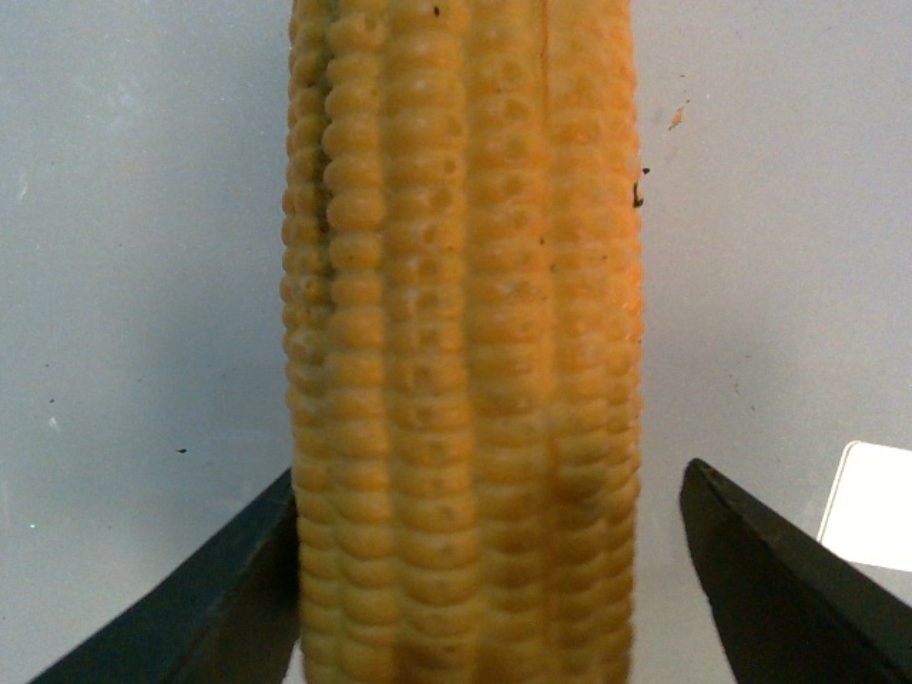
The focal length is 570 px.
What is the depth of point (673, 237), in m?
0.107
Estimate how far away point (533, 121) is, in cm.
6.2
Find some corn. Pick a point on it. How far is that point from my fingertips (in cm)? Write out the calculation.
Where the fingertips would meet: pixel (500, 476), depth ≈ 10.0 cm
Corn: pixel (460, 285), depth ≈ 6.2 cm
Ahead = object depth − fingertip depth = 6.2 − 10.0 = -3.8 cm
Right of the fingertips ≈ -0.7 cm
Down from the fingertips ≈ -2.9 cm
Distance = √(ahead² + right² + down²) = √((-3.8)² + (-0.7)² + (-2.9)²) = 4.8 cm
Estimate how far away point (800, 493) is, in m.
0.115
